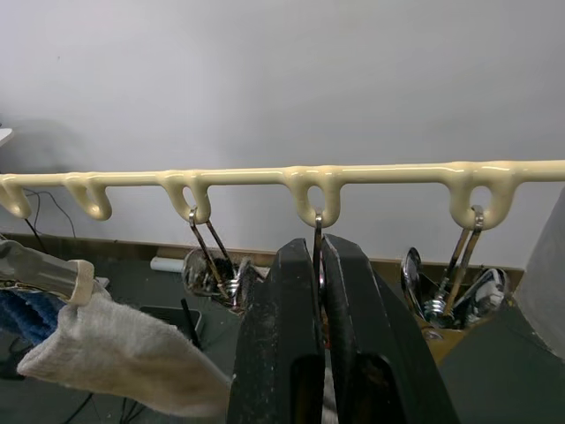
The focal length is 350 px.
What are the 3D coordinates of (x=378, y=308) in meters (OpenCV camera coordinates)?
(0.019, 0.020, 0.068)

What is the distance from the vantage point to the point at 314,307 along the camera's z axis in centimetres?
6.8

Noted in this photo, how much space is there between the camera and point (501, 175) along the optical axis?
108 millimetres

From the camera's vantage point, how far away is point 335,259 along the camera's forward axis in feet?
0.270

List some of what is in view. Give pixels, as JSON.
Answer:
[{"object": "metal clip", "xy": [318, 243]}]

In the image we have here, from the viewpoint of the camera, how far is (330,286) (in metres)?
0.080

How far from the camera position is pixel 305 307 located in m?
0.068

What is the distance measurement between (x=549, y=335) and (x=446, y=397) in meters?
1.058

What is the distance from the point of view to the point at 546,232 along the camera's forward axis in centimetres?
82.2

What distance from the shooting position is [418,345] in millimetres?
65

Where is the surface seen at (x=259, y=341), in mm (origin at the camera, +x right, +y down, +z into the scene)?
(-5, 24, 63)

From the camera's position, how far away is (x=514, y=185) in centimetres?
10.9
